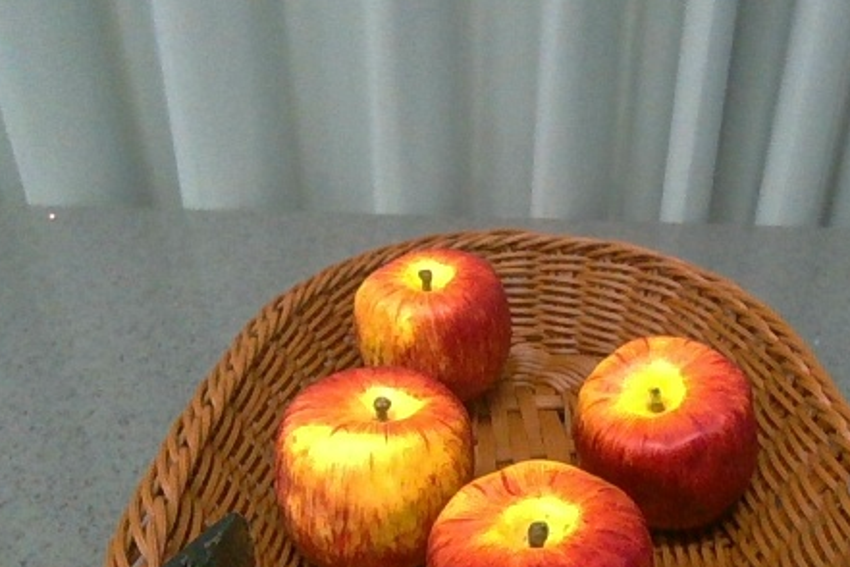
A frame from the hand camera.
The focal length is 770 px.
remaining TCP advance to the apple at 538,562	72 mm
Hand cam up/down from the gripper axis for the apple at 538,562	Down
